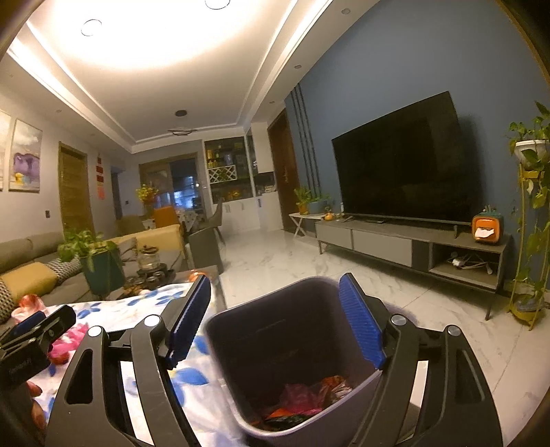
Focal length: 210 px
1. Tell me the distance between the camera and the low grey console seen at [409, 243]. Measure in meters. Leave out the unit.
1.14
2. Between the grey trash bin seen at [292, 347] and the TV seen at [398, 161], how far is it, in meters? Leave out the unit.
1.53
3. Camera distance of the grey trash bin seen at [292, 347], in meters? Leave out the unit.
0.35
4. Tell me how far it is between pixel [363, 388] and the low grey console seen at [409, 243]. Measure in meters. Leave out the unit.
1.26
